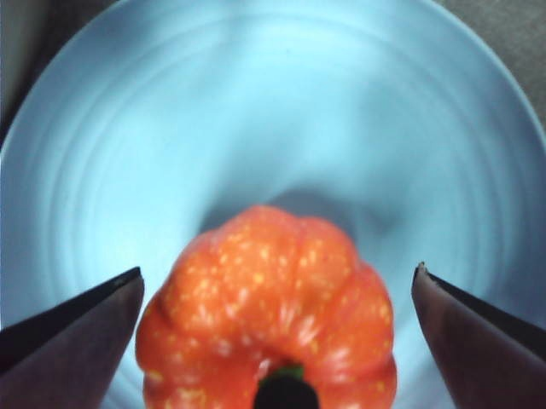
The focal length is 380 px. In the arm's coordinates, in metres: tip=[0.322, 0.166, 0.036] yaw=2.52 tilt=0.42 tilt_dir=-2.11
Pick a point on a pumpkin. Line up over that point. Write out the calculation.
Pumpkin: at (269, 307)
Where the gripper would land: (279, 277)
Error right in the image ≈ -0.002 m
Error up in the image ≈ -0.003 m
Image right, in the arm's axes = (cos(yaw), sin(yaw)) = (cos(2.52), sin(2.52)) = (-0.813, 0.582)
Image up, in the arm's axes = (-sin(yaw), cos(yaw)) = (-0.582, -0.813)
Move = error right × image right + error up × image up = -0.002 × (-0.813, 0.582) + (-0.003) × (-0.582, -0.813) = (0.003, 0.001) m
Target = tip + move = (0.322, 0.166) + (0.003, 0.001) = (0.325, 0.167) m
Distance to move = √(0.003² + 0.001²) = 0.003 m
Lined up before the move (within 0.02 m)? 0.003 < 0.02, so yes
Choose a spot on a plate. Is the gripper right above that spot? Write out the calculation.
Plate: at (255, 102)
Where the gripper would land: (279, 277)
Error right in the image ≈ -0.011 m
Error up in the image ≈ 0.068 m
Image right, in the arm's axes = (cos(yaw), sin(yaw)) = (cos(2.52), sin(2.52)) = (-0.813, 0.582)
Image up, in the arm's axes = (-sin(yaw), cos(yaw)) = (-0.582, -0.813)
Move = error right × image right + error up × image up = -0.011 × (-0.813, 0.582) + 0.068 × (-0.582, -0.813) = (-0.031, -0.062) m
Target = tip + move = (0.322, 0.166) + (-0.031, -0.062) = (0.291, 0.104) m
Distance to move = √((-0.031)² + (-0.062)²) = 0.069 m
Lined up (within 0.02 m)? 0.069 ≥ 0.02, so no
